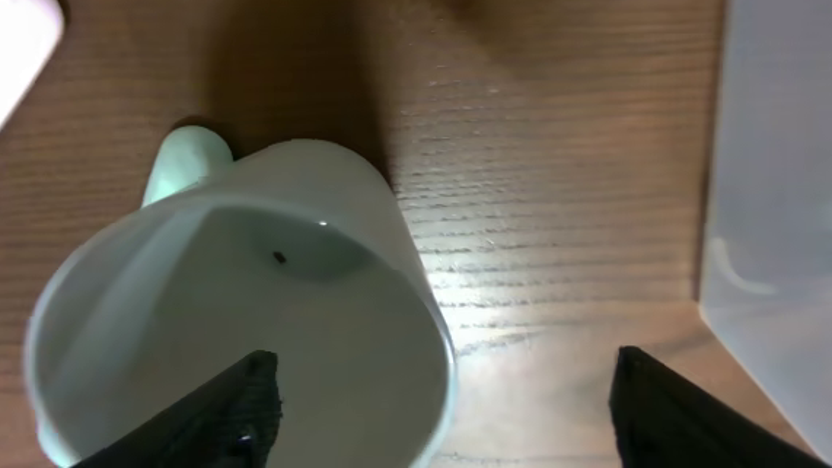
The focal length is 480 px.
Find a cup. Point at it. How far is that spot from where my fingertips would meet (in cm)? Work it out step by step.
Where the fingertips would meet: pixel (430, 374), depth: about 9.5 cm
Cup: pixel (244, 309), depth: about 14.4 cm
Forward = object depth - fingertip depth = 14.4 - 9.5 = 4.9 cm
Right of the fingertips: about -5.7 cm
Down from the fingertips: about -0.2 cm
Straight-line distance = sqrt(forward^2 + right^2 + down^2) = sqrt(4.9^2 + (-5.7)^2 + (-0.2)^2) = 7.5 cm
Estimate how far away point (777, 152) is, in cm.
17.2
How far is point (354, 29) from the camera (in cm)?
14.3
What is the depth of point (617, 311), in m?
0.192
